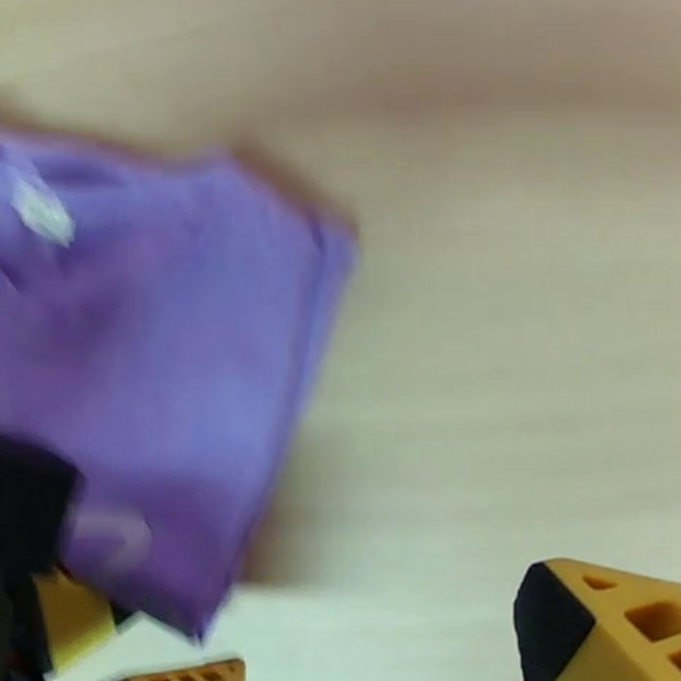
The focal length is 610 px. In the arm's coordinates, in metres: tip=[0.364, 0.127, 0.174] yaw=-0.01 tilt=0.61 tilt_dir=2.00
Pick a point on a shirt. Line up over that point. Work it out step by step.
Shirt: at (120, 346)
Spot straight below the gripper: (374, 450)
Gap right in the picture ≈ -0.119 m
Gap up in the picture ≈ 0.046 m
Picture right, in the arm's axes = (cos(yaw), sin(yaw)) = (cos(-0.01), sin(-0.01)) = (1.000, -0.010)
Picture up, in the arm's axes = (-sin(yaw), cos(yaw)) = (0.010, 1.000)
Move = gap right × picture right + gap up × picture up = -0.119 × (1.000, -0.010) + 0.046 × (0.010, 1.000) = (-0.119, 0.047) m
Target = tip + move = (0.364, 0.127) + (-0.119, 0.047) = (0.245, 0.174) m
Distance to move = √((-0.119)² + 0.047²) = 0.128 m
Lined up already (within 0.02 m)? 0.128 ≥ 0.02, so no
